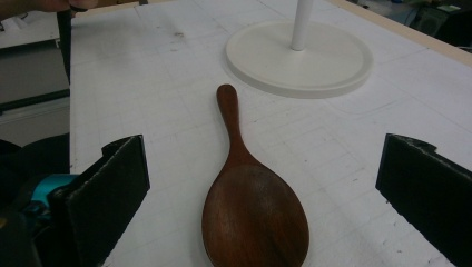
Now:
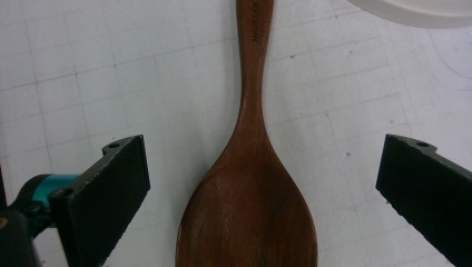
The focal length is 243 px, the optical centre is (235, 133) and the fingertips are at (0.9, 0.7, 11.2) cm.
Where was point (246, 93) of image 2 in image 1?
[232, 134]
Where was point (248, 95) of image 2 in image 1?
[233, 135]
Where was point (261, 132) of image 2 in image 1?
[245, 151]
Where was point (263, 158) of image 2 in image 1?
[250, 163]
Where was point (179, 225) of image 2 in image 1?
[201, 219]
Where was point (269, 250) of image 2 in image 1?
[271, 224]
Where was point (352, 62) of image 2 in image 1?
[290, 117]
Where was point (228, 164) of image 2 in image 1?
[229, 169]
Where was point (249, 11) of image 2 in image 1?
[225, 102]
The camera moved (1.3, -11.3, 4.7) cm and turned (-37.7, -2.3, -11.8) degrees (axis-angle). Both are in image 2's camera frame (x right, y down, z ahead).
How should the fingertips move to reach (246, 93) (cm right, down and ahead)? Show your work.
In image 1: (232, 134)
Lens distortion: small
Corrected for the turn = (232, 134) rotated by (37.7, 2.3, 11.8) degrees = (262, -51)
Shift in y = -51 - 93 = -144 px
Pixels from centre = -51 - 133 = -184 px
Depth = (focal length * move down - pixels from centre * move ahead) / shift = (243 * (-11.3) - (-184) * 4.7) / (-144) = (-2745.9 - (-864.8)) / (-144) = -1881.1 / (-144) = 13.1 cm
Right of the camera = (x - centre x) * depth / focal length = (246 - 235) * 13.1 / 243 = 0.6 cm
Down from the camera = (y - centre y) * depth / focal length = (93 - 133) * 13.1 / 243 = -2.2 cm
Offset = (right, down, depth) - fingertips = (0.6, -2.2, 13.1) - (0.9, 0.7, 11.2) = (-0.3, -2.9, 1.9) cm
Is that point where the fingertips would close? no
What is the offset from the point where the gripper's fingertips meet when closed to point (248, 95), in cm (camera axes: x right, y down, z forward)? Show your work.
In image 1: (233, 135)
Lens distortion: small
Corrected for the turn = (233, 135) rotated by (37.7, 2.3, 11.8) degrees = (263, -50)
Shift in y = -50 - 95 = -145 px
Pixels from centre = -50 - 133 = -183 px
Depth = (focal length * move down - pixels from centre * move ahead) / shift = (243 * (-11.3) - (-183) * 4.7) / (-145) = (-2745.9 - (-860.1)) / (-145) = -1885.8 / (-145) = 13.0 cm
Right of the camera = (x - centre x) * depth / focal length = (248 - 235) * 13.0 / 243 = 0.7 cm
Down from the camera = (y - centre y) * depth / focal length = (95 - 133) * 13.0 / 243 = -2.0 cm
Offset = (right, down, depth) - fingertips = (0.7, -2.0, 13.0) - (0.9, 0.7, 11.2) = (-0.2, -2.7, 1.8) cm
Is that point where the fingertips would close? no
